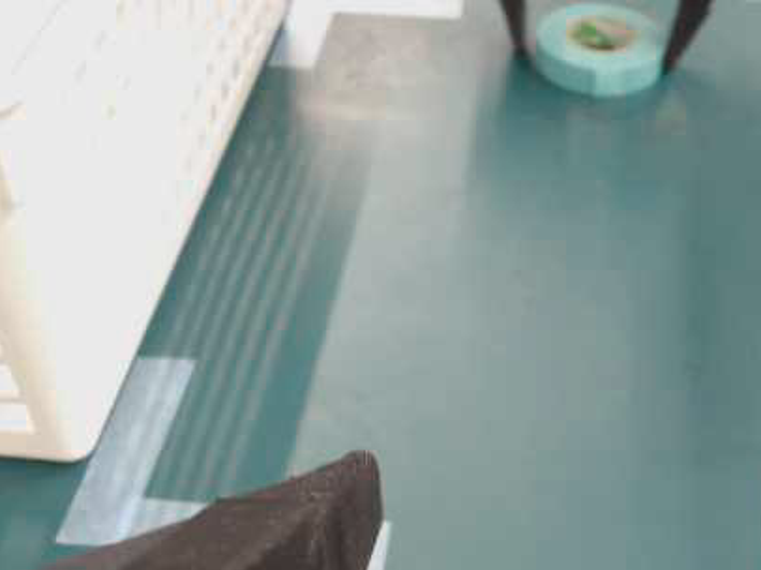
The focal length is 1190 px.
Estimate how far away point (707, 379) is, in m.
0.380
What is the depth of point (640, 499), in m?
0.346
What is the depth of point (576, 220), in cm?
43.1
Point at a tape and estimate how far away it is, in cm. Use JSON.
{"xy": [596, 47], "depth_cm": 49.6}
